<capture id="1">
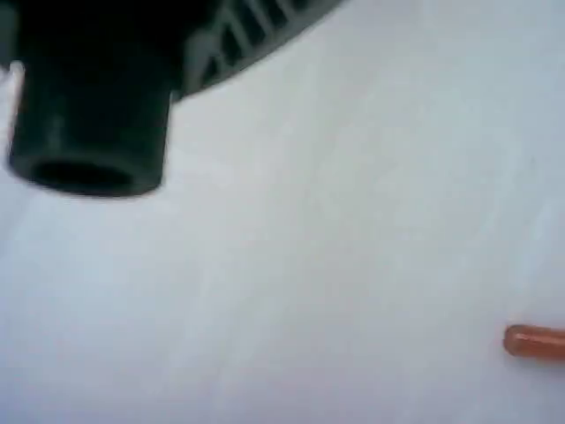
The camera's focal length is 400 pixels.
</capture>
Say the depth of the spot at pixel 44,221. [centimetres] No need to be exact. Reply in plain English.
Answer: The depth is 27 centimetres.
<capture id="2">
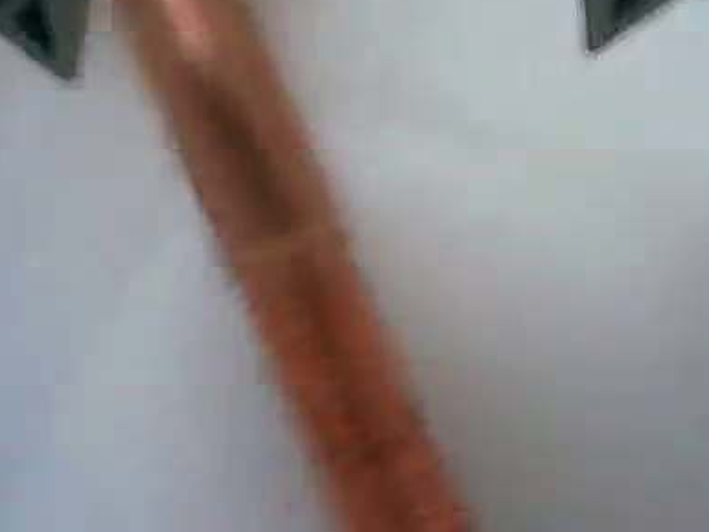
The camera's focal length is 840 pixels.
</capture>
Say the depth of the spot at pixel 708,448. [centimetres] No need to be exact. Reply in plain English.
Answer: That's 17 centimetres.
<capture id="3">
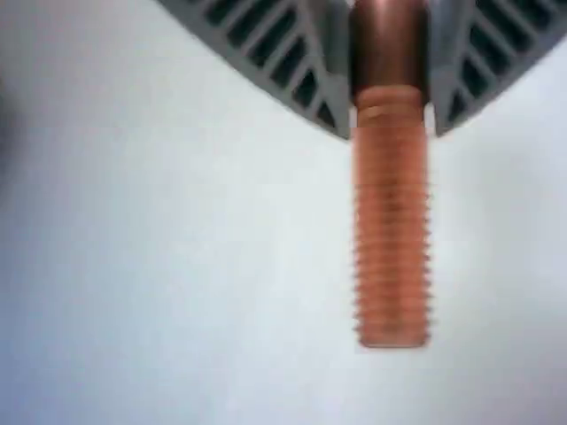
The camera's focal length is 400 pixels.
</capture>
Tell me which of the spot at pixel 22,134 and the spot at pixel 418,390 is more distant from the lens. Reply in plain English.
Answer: My answer is the spot at pixel 418,390.
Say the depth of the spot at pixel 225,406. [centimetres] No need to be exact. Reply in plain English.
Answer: About 20 centimetres.
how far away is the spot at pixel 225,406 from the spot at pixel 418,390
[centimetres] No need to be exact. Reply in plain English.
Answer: Around 9 centimetres.
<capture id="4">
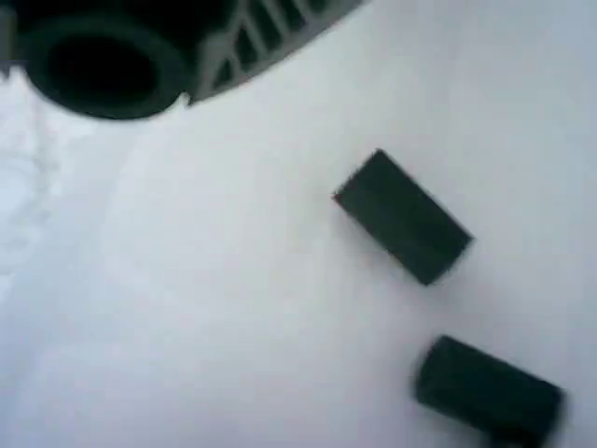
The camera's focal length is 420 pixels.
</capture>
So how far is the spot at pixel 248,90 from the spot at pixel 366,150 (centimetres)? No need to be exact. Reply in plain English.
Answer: I get 8 centimetres.
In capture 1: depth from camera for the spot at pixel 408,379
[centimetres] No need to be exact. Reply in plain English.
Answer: Roughly 27 centimetres from the viewpoint.
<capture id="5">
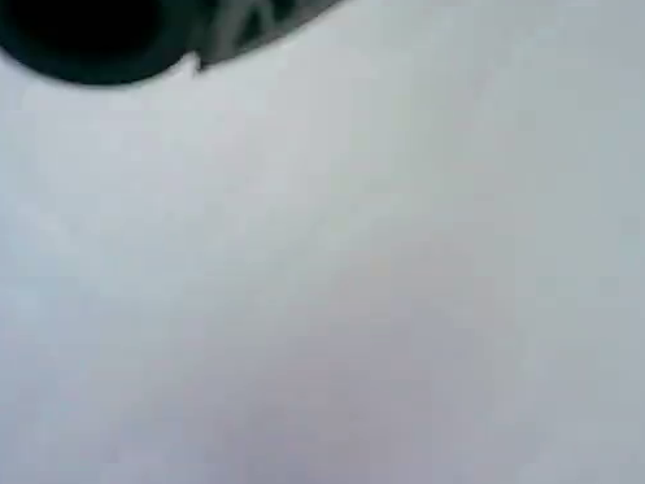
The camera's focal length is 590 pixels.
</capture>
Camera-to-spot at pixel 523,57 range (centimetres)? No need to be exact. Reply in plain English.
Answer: About 31 centimetres from the camera.
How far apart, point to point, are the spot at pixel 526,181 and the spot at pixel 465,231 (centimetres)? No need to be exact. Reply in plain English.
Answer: That's roughly 4 centimetres.
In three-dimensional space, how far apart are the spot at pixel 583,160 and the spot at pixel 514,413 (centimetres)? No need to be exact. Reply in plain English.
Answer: roughly 13 centimetres
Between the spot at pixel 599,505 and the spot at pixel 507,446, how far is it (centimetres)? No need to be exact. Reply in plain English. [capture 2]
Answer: About 2 centimetres, straight-line.
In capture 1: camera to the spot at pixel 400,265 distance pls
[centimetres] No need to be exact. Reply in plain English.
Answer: It's 27 centimetres away.
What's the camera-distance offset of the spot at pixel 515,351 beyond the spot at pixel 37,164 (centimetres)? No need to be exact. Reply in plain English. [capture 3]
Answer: The spot at pixel 515,351 is 4 centimetres farther back.
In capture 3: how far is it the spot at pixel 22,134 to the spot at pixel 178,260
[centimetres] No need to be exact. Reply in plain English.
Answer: They're about 7 centimetres apart.
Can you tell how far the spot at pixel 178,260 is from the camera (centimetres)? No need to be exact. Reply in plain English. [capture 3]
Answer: The spot at pixel 178,260 sits about 16 centimetres away.
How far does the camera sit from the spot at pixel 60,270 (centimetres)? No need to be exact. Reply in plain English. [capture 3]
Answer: Maybe 16 centimetres.
